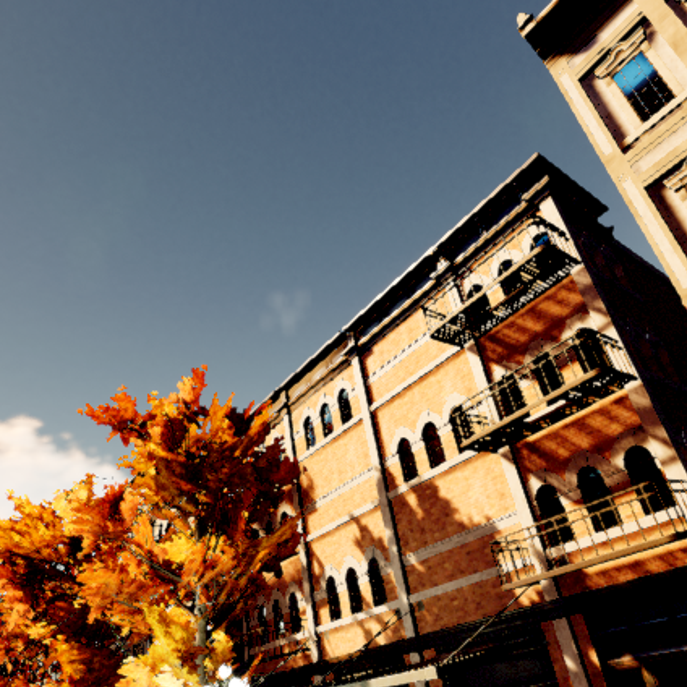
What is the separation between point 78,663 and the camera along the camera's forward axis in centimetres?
1542

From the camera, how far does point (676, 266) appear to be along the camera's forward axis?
7512 mm

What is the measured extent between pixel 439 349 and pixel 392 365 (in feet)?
5.77

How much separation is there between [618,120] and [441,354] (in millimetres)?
6244

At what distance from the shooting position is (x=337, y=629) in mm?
13889

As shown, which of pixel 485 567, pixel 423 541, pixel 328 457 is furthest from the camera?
pixel 328 457

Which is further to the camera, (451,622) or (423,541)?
(423,541)

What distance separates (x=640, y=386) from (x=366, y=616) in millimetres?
8925

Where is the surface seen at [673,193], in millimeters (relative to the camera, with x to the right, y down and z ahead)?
(5409, -2437, 7959)

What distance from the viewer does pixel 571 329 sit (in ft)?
32.6

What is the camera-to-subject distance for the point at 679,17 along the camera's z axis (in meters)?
8.49

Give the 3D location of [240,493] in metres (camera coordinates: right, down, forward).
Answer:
(-2.42, 3.71, 12.96)

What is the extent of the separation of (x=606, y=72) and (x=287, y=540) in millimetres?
12453

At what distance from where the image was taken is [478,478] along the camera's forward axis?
36.3ft

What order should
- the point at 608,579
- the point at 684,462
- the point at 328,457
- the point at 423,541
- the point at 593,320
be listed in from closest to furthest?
the point at 684,462, the point at 608,579, the point at 593,320, the point at 423,541, the point at 328,457

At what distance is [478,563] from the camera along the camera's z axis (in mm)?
10623

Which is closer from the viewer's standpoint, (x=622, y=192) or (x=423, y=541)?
(x=622, y=192)

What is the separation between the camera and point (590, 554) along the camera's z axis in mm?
8716

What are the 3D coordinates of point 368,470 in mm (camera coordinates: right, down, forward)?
(776, 3525, 14119)

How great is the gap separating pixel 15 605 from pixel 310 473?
10083mm

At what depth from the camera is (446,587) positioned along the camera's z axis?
11096mm

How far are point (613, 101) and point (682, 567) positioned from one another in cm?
818

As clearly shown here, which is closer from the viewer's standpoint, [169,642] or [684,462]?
[684,462]
